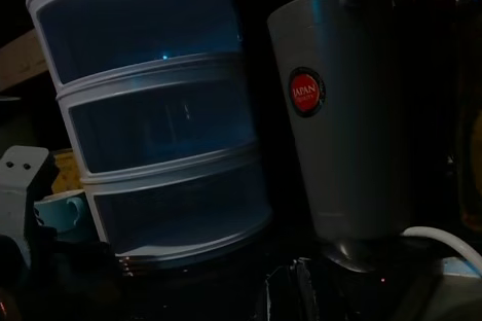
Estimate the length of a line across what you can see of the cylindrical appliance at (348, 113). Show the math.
Physical size ≈ 10.4 cm
Endpoints: (291, 119), (399, 108)
Size in pixels = √((399 − 291)² + (119 − 108)²) = 109 px
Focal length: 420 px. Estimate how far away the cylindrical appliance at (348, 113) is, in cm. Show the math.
Depth = focal length × physical size / size in pixels = 420 × 10.4 / 109 = 40.1 cm
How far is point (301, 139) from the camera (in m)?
0.426
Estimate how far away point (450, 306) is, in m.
0.348
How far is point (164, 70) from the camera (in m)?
0.418
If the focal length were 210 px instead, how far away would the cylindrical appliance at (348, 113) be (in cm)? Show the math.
Depth = focal length × physical size / size in pixels = 210 × 10.4 / 109 = 20.0 cm
